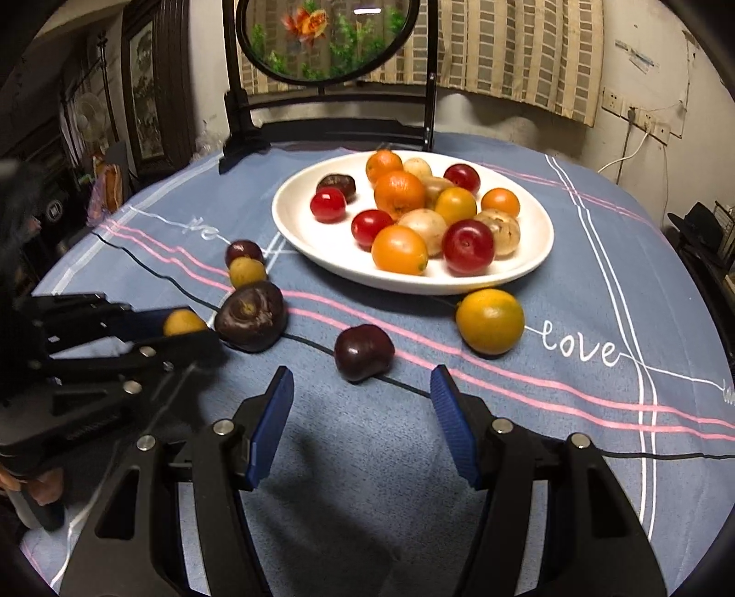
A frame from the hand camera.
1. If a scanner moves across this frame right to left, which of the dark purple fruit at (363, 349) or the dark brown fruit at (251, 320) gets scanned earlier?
the dark purple fruit
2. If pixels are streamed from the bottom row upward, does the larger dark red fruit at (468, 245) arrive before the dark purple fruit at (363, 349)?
no
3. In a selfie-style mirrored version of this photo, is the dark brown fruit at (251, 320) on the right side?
yes
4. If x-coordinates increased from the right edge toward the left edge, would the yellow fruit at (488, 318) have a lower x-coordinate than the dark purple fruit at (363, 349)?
yes
